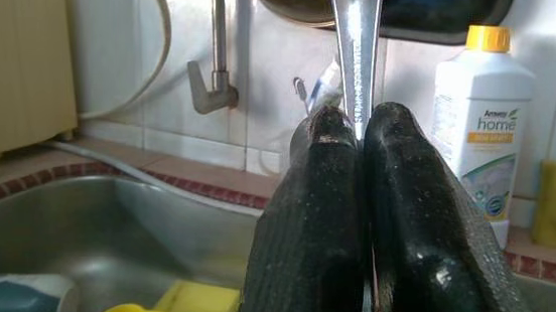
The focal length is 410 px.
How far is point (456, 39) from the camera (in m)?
0.445
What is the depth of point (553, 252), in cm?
42.0
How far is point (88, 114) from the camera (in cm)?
67.4
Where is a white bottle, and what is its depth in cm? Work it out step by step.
Location: (484, 129)
Endpoints: (432, 124), (521, 141)
Apparent span = √((521 - 432)² + (141 - 124)²) = 91 px
True span ≈ 8.5 cm
Depth = focal length · true span / apparent span = 410 · 8.5 / 91 = 38.3 cm
